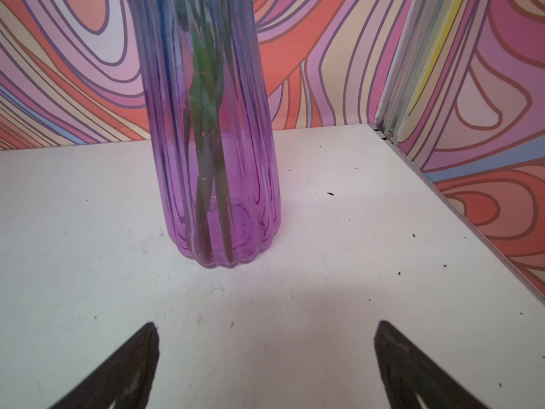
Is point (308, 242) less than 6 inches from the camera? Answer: No
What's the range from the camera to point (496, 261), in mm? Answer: About 219 millimetres.
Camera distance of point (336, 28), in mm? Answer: It's 345 millimetres away.
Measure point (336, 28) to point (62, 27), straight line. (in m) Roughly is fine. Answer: About 0.38 metres, straight-line.
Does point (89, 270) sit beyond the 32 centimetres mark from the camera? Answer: No
